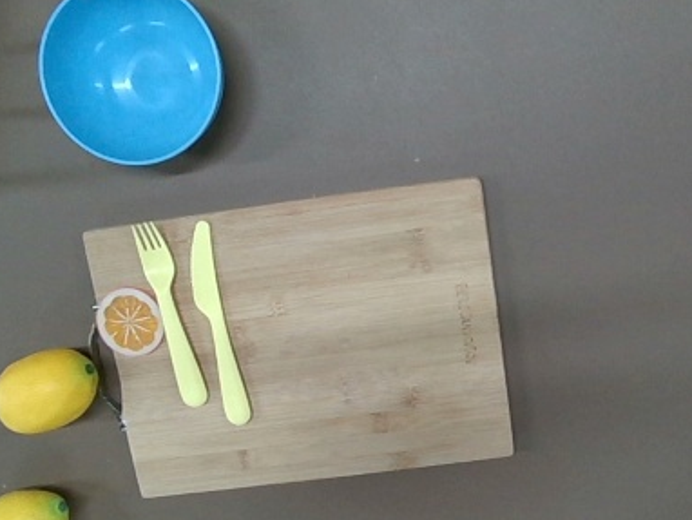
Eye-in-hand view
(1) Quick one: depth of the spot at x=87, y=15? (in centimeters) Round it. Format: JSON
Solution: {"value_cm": 55}
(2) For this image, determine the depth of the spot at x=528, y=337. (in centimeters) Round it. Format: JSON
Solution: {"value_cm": 58}
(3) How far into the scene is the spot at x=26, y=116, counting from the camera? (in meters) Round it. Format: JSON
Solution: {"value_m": 0.61}
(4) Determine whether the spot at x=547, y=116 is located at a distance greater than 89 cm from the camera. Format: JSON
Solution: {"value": false}
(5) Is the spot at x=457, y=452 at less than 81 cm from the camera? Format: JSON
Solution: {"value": true}
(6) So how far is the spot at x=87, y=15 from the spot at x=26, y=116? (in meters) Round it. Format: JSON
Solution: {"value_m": 0.11}
